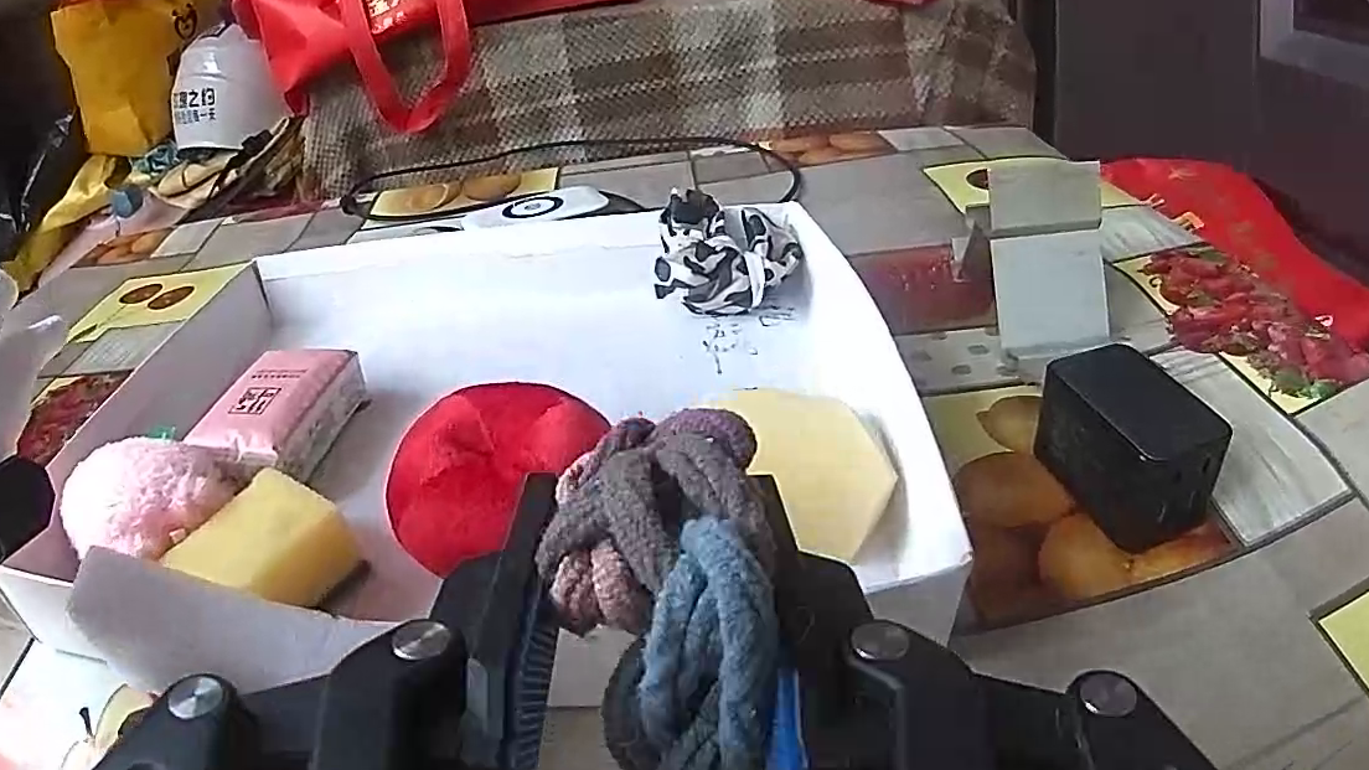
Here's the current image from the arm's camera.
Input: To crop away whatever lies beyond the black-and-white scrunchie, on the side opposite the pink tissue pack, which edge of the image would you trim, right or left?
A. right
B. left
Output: A
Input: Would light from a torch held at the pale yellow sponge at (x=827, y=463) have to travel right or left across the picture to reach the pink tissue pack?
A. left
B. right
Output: A
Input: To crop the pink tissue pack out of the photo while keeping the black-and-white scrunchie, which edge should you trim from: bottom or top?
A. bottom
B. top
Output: A
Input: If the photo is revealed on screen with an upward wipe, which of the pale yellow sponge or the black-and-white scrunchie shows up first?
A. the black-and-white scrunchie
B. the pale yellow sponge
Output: B
